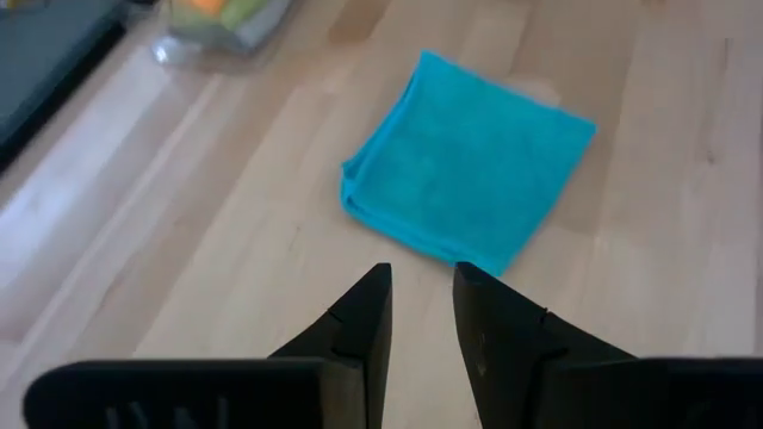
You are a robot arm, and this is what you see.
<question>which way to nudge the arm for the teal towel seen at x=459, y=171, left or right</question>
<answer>right</answer>
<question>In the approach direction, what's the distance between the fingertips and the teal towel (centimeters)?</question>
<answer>20.0</answer>
